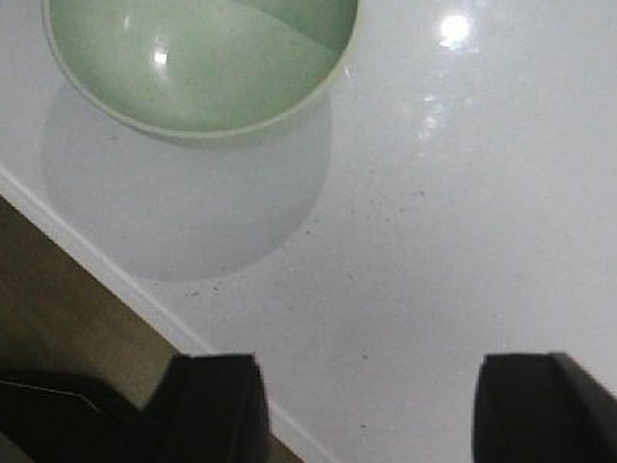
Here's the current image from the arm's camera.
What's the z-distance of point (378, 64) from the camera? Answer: 386 mm.
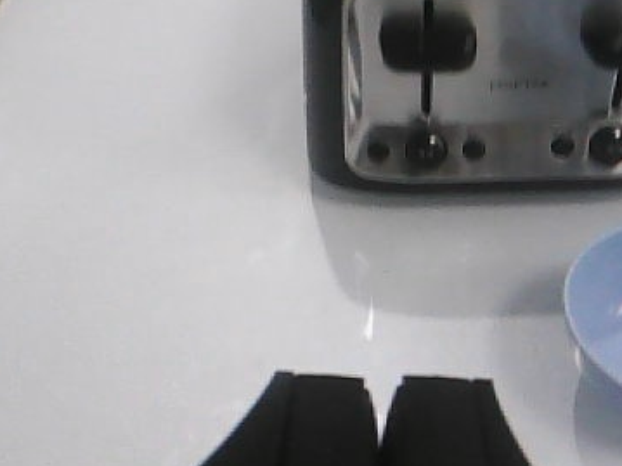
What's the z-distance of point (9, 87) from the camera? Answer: 706 mm.
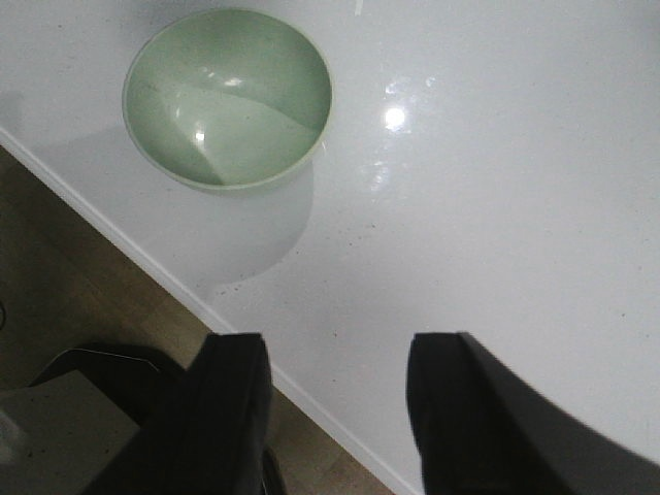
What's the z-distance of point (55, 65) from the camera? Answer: 399 mm.
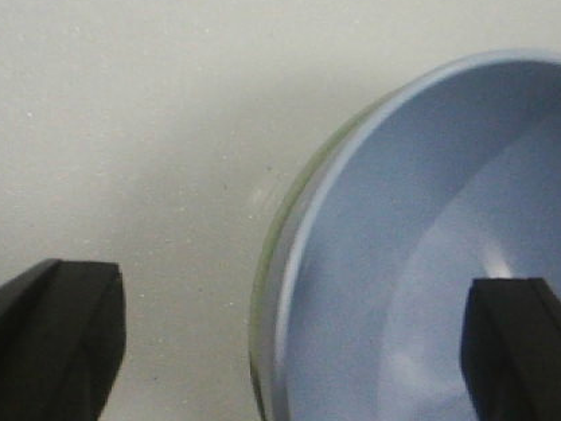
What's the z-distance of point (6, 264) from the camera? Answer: 218 mm.
